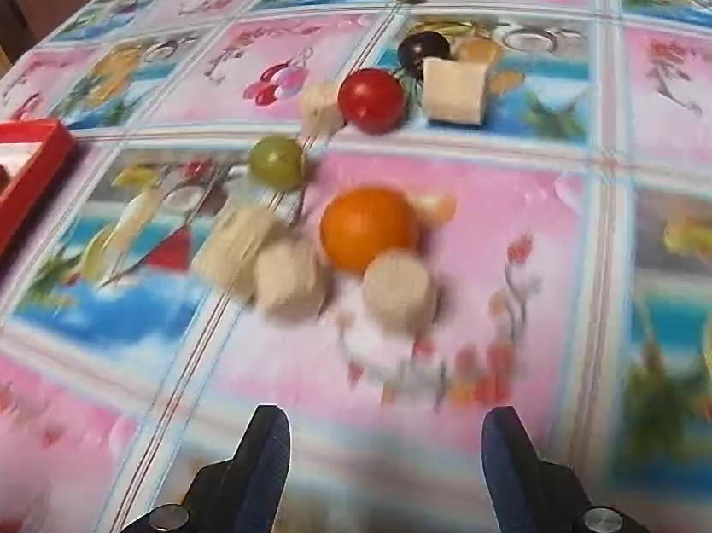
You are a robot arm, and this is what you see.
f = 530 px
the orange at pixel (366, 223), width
1.4 in
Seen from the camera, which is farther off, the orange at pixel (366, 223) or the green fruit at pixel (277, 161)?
the green fruit
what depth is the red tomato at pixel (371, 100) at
9.1 in
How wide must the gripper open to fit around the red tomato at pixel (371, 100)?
1.3 in
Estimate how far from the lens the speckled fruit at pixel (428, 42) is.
10.1 in
